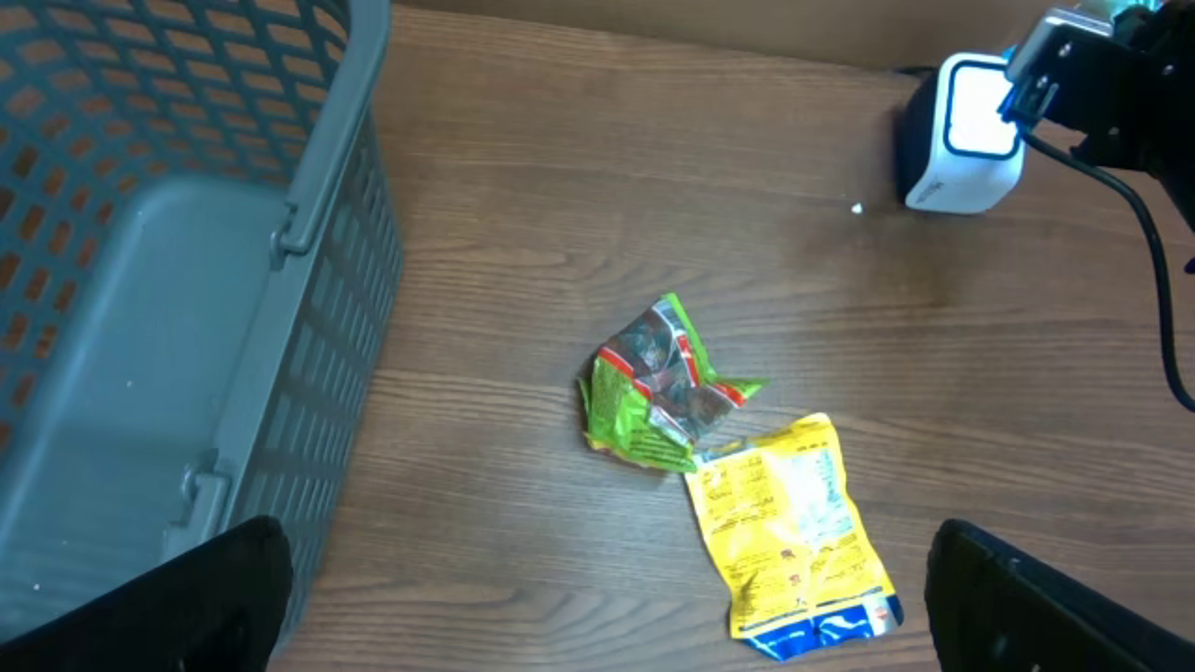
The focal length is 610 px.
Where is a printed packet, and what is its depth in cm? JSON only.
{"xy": [794, 557], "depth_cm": 47.8}
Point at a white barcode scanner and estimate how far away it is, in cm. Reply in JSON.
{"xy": [960, 150], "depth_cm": 54.5}
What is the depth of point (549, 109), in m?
0.594
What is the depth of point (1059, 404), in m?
0.554
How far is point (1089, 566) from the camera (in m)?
0.513
